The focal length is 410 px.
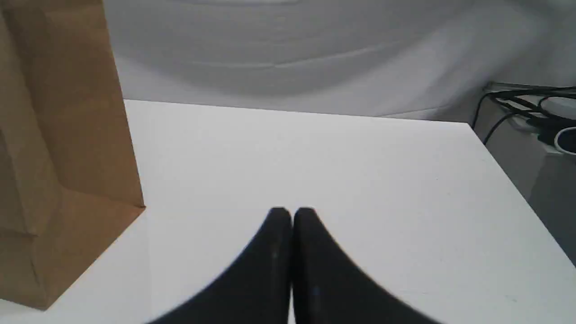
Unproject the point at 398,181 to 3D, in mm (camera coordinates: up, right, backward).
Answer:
(-55, 138, -532)

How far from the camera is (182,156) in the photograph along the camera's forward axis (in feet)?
1.82

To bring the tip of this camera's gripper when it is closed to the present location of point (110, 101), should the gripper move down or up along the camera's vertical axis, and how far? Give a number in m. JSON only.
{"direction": "up", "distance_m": 0.063}

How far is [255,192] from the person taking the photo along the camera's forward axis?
49.0cm

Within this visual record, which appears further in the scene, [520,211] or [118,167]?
[520,211]

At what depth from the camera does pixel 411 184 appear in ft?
1.73

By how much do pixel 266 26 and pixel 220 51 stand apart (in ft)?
0.51

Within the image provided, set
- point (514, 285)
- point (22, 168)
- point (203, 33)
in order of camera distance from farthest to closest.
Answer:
point (203, 33) > point (514, 285) > point (22, 168)

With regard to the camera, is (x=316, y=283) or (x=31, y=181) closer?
(x=316, y=283)

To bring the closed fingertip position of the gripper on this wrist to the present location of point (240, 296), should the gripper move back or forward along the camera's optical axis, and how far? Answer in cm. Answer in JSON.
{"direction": "back", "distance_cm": 5.2}

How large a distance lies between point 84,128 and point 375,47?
0.95 m

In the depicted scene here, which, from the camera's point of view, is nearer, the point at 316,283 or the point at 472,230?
the point at 316,283

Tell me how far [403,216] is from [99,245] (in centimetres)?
31.7

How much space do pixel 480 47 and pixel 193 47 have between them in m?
0.82

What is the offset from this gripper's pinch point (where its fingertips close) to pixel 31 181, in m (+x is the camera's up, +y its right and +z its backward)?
(-0.003, -0.194, -0.187)

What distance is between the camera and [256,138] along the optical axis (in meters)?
0.61

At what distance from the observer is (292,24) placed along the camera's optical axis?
1.12 meters

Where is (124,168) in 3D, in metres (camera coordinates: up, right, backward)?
(-0.030, -0.165, -0.405)

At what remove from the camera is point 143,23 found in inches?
43.75

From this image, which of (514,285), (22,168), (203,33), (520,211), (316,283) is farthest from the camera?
(203,33)

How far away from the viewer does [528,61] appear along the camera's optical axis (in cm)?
120.9

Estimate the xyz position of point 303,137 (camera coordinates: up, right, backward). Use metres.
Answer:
(0.001, 0.018, -0.626)

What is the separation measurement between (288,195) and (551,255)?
283 millimetres

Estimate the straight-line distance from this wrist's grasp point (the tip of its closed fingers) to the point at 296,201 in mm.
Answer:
360

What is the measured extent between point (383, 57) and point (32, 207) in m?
1.04

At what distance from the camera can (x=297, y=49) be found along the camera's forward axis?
1170 mm

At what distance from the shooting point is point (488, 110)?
1240mm
